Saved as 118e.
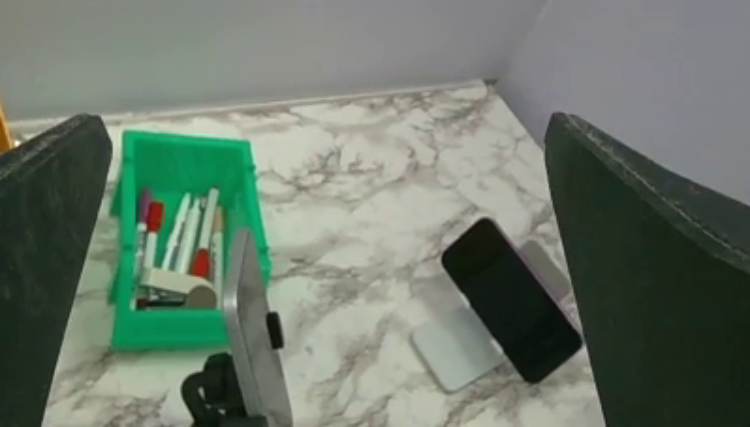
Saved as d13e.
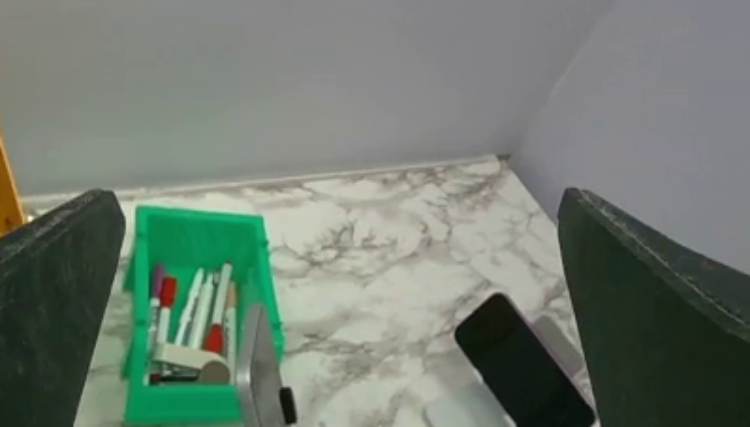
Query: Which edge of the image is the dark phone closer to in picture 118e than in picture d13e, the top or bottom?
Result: top
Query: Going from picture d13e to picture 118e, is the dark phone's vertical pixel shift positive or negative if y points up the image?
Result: positive
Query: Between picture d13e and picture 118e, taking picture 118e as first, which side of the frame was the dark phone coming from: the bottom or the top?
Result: the top
